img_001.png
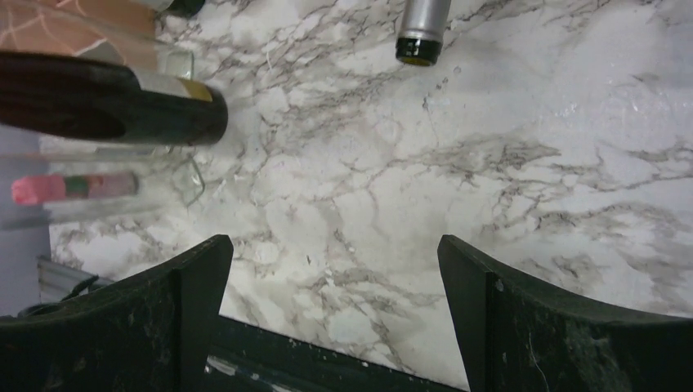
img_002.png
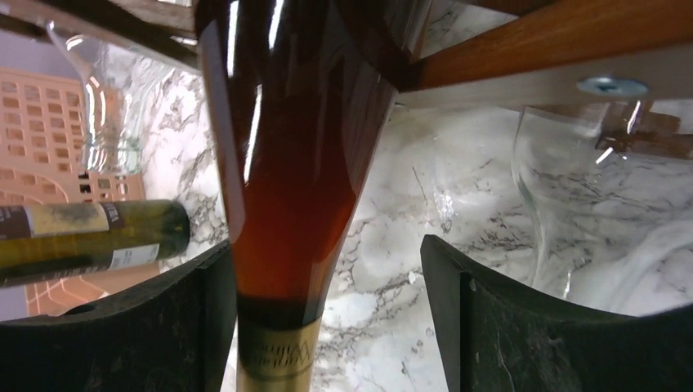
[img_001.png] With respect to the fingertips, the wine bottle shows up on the left side of the frame.
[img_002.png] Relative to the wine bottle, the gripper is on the right.
